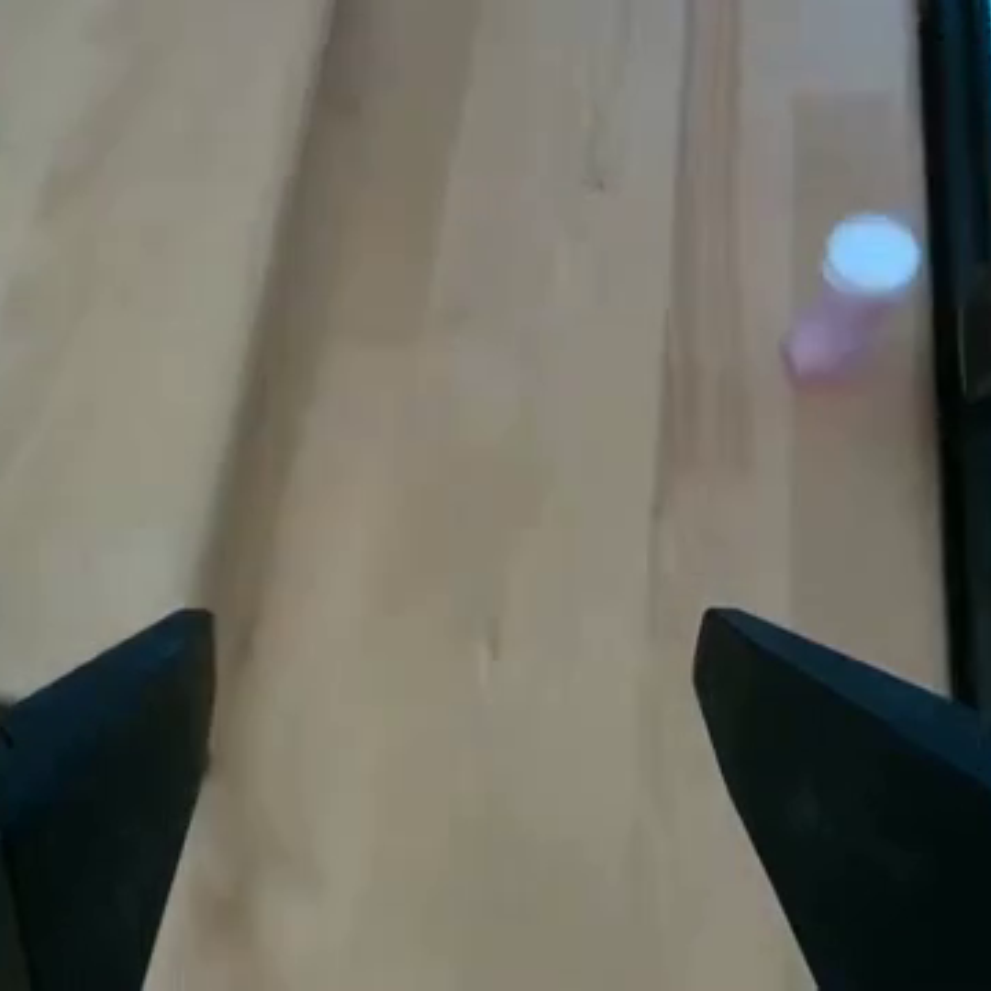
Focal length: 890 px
Would the white cap at (871, 246) go between two walls 0.046 m apart?
Yes
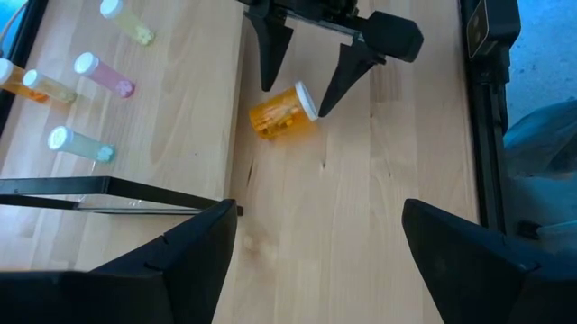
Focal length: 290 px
Would the yellowish pill bottle at (287, 112) go between two walls 0.02 m apart?
No
